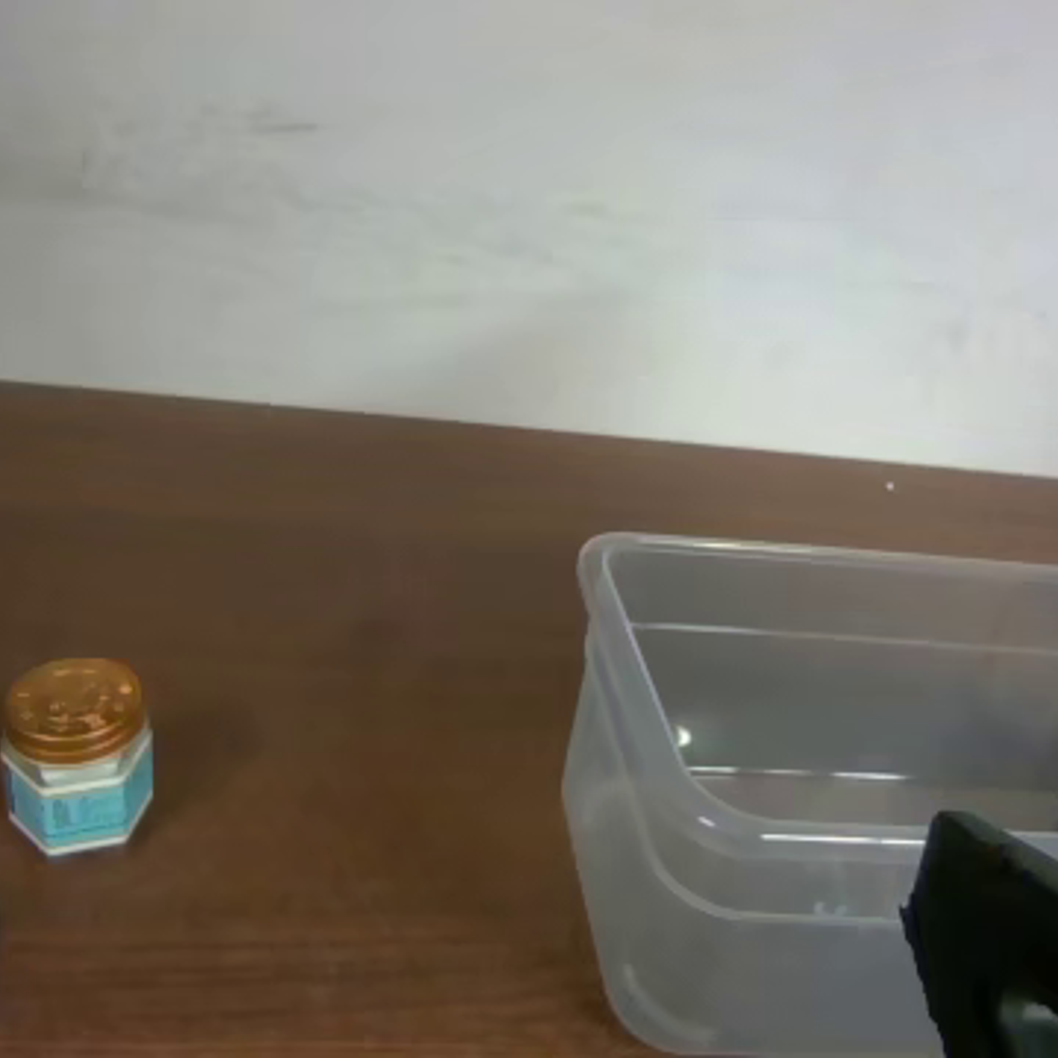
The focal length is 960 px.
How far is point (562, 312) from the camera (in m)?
0.611
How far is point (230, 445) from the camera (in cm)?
56.3
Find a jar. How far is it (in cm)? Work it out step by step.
Position in the image: (77, 733)
Opposite edges: (76, 659), (76, 850)
Span in the image = 850 - 659 = 191 px
Physical span ≈ 5.8 cm
Depth = focal length · physical span / span in the image = 960 · 5.8 / 191 = 29.2 cm
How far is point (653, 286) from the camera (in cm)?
60.8
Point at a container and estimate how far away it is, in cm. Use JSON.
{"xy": [833, 692], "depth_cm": 35.0}
